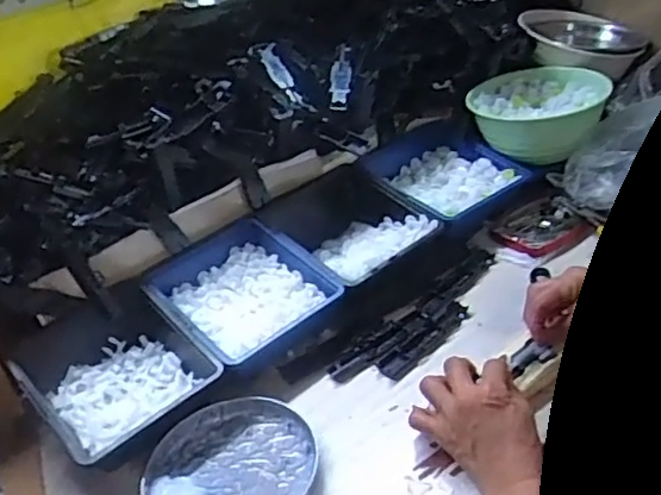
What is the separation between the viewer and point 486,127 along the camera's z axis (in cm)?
80.4

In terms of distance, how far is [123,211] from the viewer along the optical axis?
0.682 metres

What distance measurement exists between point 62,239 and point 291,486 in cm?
30.9

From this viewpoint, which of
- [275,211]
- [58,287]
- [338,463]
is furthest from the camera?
[275,211]

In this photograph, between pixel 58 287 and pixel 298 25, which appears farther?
pixel 298 25

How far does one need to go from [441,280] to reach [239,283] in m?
0.218

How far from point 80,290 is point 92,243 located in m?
0.053

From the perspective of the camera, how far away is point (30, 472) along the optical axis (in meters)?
0.648

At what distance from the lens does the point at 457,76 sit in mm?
843

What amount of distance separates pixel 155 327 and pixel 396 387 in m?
0.254

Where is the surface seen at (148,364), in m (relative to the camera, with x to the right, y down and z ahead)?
(-0.176, 0.114, 0.675)

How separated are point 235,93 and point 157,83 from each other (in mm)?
108

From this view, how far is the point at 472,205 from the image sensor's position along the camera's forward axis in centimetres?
78.0

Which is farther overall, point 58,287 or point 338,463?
point 58,287

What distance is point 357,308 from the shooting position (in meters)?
0.748

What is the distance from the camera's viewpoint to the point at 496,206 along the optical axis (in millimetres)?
803

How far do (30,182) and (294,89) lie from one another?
11.99 inches

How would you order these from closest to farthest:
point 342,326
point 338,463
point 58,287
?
point 338,463 < point 58,287 < point 342,326

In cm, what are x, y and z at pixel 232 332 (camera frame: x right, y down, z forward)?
(-9.7, 8.4, 68.9)

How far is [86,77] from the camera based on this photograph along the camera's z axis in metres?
0.827

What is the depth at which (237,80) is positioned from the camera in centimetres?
75.7

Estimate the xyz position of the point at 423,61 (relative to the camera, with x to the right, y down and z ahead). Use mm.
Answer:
(109, -220, 821)

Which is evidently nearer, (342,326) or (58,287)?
(58,287)
